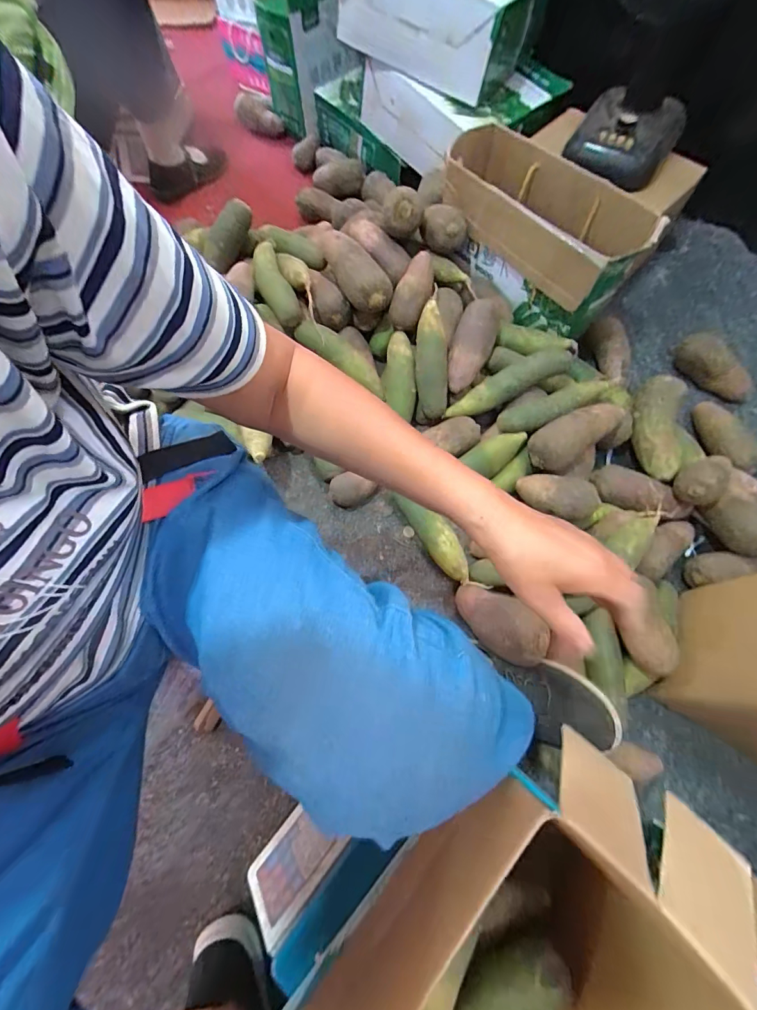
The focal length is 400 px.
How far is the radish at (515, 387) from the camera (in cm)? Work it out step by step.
Endpoints: (445, 417), (570, 351)
Real size ≈ 26.2 cm
Size in pixels = √((570 − 445)² + (417 − 351)²) = 141 px
Distance = focal length × real size ÷ size in pixels = 400 × 26.2 ÷ 141 = 74.3 cm
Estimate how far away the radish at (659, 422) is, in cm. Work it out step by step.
Endpoints: (664, 375), (656, 480)
Real size ≈ 19.0 cm
Size in pixels = √((664 − 656)² + (480 − 375)²) = 105 px
Distance = focal length × real size ÷ size in pixels = 400 × 19.0 ÷ 105 = 72.4 cm
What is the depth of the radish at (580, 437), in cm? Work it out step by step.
Endpoints: (535, 468), (610, 403)
Real size ≈ 16.8 cm
Size in pixels = √((610 − 535)² + (468 − 403)²) = 99 px
Distance = focal length × real size ÷ size in pixels = 400 × 16.8 ÷ 99 = 67.9 cm
